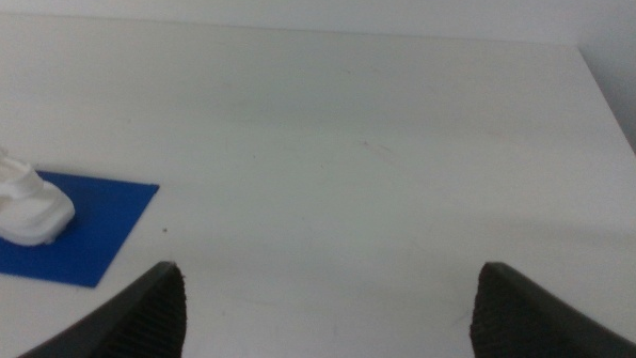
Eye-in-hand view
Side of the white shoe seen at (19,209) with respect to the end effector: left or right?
left

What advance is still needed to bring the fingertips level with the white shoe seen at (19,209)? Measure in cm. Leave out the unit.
19.7

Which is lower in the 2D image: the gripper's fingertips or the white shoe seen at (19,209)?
the gripper's fingertips

